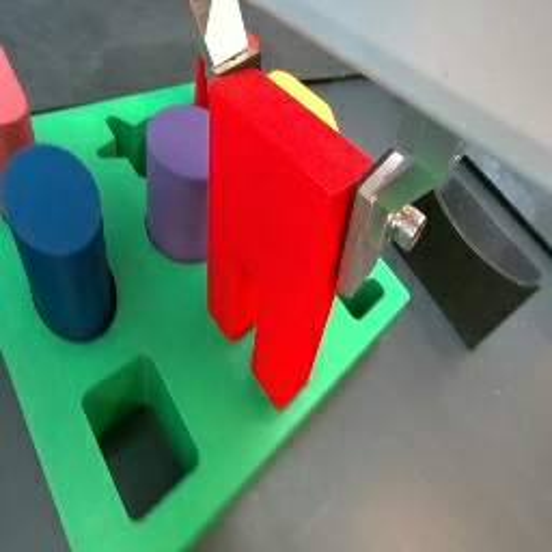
Distance of the board at (x=218, y=464) from the lens?
=> 16.1 cm.
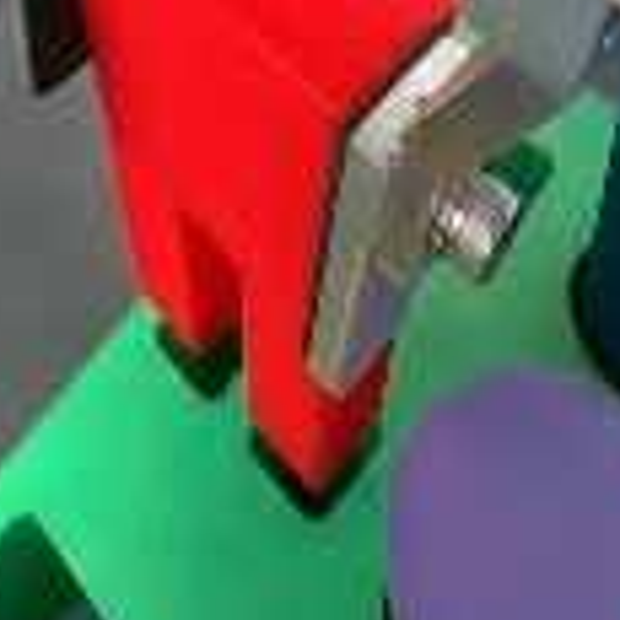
Distance of the point at (x=590, y=110) from the lens?
=> 25.4 cm.
